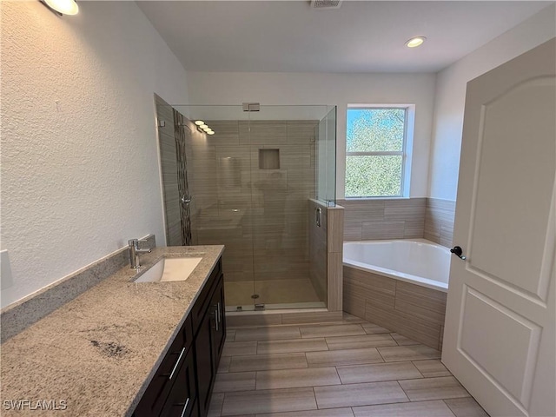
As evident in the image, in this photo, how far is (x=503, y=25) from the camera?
1.90 m

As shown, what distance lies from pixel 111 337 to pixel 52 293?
1.29 ft

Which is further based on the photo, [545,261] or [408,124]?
[408,124]

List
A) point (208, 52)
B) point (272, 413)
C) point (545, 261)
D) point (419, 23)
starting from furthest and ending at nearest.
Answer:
point (208, 52) > point (419, 23) > point (272, 413) > point (545, 261)

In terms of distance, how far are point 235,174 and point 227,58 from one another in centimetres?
125

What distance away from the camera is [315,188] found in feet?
9.45

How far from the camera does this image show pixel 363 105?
116 inches

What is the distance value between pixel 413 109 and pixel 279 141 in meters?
1.80

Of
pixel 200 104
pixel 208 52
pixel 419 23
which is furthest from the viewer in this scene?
pixel 200 104

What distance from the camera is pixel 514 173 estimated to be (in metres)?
1.17

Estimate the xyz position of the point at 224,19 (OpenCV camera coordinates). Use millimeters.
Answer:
(-420, -1486, 1791)

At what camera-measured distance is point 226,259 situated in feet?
9.52

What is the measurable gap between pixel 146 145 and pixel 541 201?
2.37m

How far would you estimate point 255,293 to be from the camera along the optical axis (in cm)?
259

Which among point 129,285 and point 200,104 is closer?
point 129,285

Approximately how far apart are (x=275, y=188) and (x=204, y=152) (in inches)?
39.0

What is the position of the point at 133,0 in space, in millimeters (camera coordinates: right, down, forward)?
(-998, -1435, 1570)

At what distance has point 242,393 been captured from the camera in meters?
1.52

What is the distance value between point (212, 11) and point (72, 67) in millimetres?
1141

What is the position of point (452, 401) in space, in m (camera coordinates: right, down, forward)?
(1.10, 1.22, 1.44)

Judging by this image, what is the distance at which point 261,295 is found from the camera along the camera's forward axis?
8.41 ft

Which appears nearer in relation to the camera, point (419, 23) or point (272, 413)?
point (272, 413)

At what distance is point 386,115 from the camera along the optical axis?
10.0 ft
